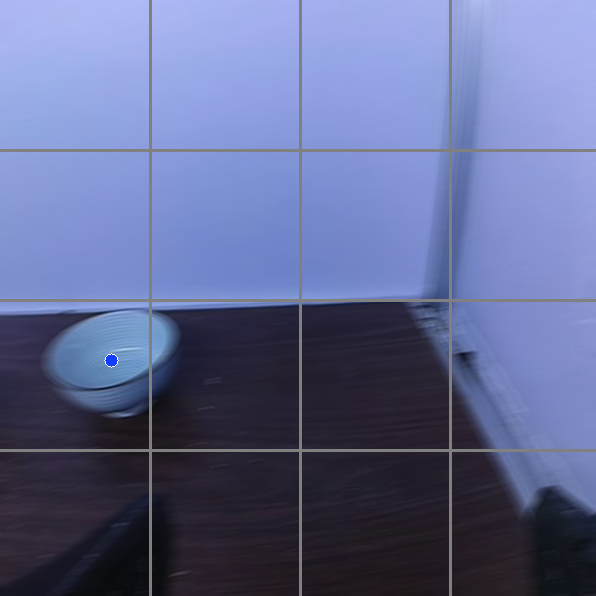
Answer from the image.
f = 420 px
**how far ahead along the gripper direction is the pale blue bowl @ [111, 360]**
8.7 inches

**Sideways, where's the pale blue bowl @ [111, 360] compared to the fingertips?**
left: 8.3 inches

